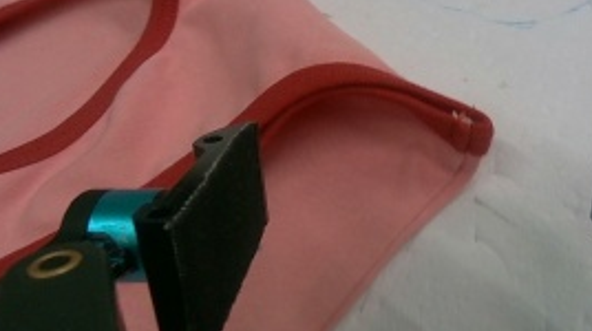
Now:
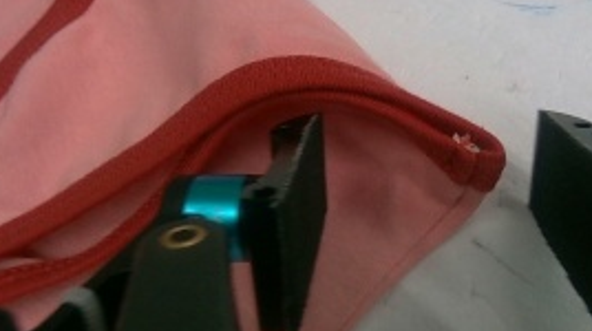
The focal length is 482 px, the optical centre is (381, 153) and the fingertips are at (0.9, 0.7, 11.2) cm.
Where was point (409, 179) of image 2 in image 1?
[422, 153]
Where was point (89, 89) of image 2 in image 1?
[170, 103]
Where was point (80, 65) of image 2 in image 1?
[162, 85]
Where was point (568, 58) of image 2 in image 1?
[547, 60]
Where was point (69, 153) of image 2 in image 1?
[157, 150]
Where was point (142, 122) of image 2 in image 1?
[214, 123]
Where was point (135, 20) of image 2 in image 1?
[203, 49]
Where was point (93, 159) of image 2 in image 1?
[176, 153]
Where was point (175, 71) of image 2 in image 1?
[238, 83]
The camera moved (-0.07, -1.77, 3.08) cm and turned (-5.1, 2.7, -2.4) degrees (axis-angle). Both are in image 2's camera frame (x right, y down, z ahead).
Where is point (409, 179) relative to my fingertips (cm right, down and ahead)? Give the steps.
Match in image 1: (422, 153)
Lens distortion: small
Corrected for the turn = (422, 153) rotated by (5.1, -2.7, 2.4) degrees = (400, 111)
Shift in y = 111 - 179 = -68 px
Pixels from centre = 111 - 153 = -42 px
Depth = (focal length * move down - pixels from centre * move ahead) / shift = (482 * (-1.77) - (-42) * 3.08) / (-68) = (-853.14 - (-129.36)) / (-68) = -723.78 / (-68) = 10.6 cm
Right of the camera = (x - centre x) * depth / focal length = (409 - 381) * 10.6 / 482 = 0.6 cm
Down from the camera = (y - centre y) * depth / focal length = (179 - 153) * 10.6 / 482 = 0.6 cm
From the fingertips = (right, down, depth) - fingertips = (0.6, 0.6, 10.6) - (0.9, 0.7, 11.2) = (-0.3, -0.1, -0.6) cm
Would the fingertips close on that exact spot? yes
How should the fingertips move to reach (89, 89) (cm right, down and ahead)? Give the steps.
Match in image 1: (170, 103)
Lens distortion: small
Corrected for the turn = (170, 103) rotated by (5.1, -2.7, 2.4) degrees = (142, 48)
Shift in x = 142 - 89 = 53 px
Pixels from centre = 142 - 381 = -239 px
Depth = (focal length * move right - pixels from centre * move ahead) / shift = (482 * (-0.07) - (-239) * 3.08) / 53 = (-33.74 - (-736.12)) / 53 = 702.38 / 53 = 13.3 cm
Right of the camera = (x - centre x) * depth / focal length = (89 - 381) * 13.3 / 482 = -8.1 cm
Down from the camera = (y - centre y) * depth / focal length = (89 - 153) * 13.3 / 482 = -1.8 cm
From the fingertips = (right, down, depth) - fingertips = (-8.1, -1.8, 13.3) - (0.9, 0.7, 11.2) = (-9.0, -2.5, 2.1) cm
Would the fingertips close on that exact spot? no
